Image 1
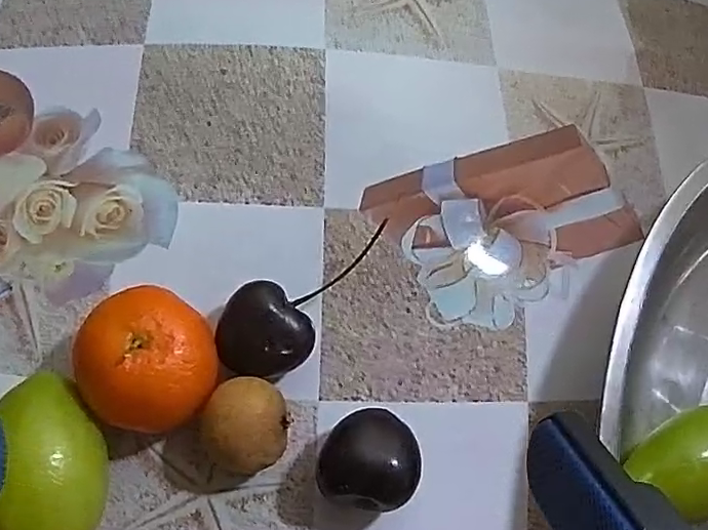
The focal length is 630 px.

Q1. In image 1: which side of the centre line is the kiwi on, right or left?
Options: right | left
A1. left

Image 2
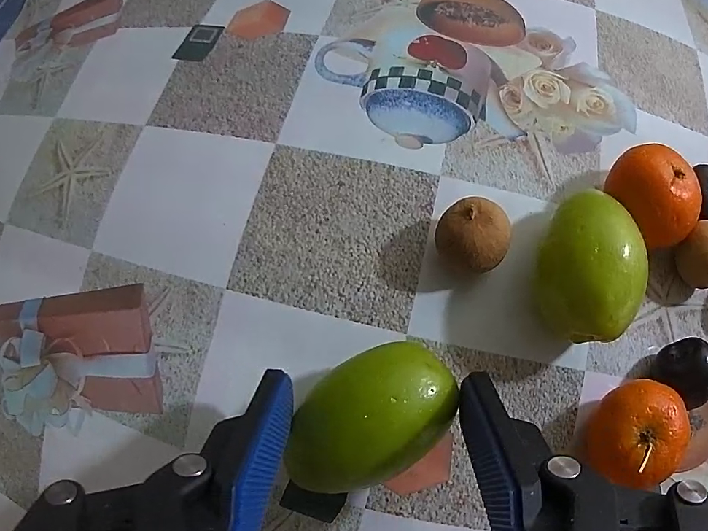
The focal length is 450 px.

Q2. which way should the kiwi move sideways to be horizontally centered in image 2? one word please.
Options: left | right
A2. left

